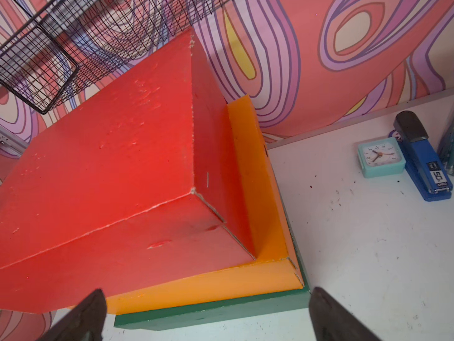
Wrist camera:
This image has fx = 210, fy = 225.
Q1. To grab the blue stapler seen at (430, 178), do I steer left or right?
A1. Right.

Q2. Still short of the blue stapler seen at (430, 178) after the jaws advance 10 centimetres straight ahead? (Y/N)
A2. Y.

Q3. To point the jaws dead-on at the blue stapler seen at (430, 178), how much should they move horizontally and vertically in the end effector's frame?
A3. 35.9 centimetres right, then 6.2 centimetres down.

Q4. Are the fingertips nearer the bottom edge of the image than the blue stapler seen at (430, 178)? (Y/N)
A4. Y.

